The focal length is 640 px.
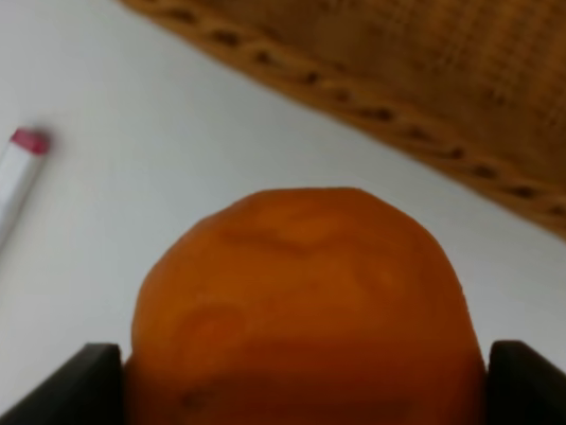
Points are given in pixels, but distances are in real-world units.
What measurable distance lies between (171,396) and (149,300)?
1.9cm

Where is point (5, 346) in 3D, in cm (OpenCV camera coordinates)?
(-12.0, 5.8, 28.3)

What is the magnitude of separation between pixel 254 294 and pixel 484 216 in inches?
7.73

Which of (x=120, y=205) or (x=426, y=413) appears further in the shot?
(x=120, y=205)

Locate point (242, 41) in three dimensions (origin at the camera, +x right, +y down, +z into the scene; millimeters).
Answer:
(-13, -52, 199)

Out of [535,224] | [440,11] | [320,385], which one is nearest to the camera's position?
[320,385]

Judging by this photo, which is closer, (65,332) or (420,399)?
(420,399)

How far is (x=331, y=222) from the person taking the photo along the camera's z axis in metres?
0.116

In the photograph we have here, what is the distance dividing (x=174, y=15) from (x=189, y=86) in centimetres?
7.4

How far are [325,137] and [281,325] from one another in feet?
0.577

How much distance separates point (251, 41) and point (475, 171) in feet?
0.271

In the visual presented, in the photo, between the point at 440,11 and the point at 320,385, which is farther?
the point at 440,11

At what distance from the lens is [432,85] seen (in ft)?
0.789

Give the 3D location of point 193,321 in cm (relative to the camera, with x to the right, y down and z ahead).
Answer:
(-1.5, 1.8, 10.9)

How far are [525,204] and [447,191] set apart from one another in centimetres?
6.7

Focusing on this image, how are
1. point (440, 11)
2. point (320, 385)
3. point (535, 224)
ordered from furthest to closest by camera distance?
point (440, 11) → point (535, 224) → point (320, 385)

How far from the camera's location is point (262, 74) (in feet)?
0.667

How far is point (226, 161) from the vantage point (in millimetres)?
274

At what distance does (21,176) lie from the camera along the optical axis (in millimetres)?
265

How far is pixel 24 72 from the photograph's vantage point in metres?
0.266

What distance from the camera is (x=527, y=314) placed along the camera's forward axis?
290 mm

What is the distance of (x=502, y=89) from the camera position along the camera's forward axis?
0.260 metres

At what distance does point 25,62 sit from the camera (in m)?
0.265
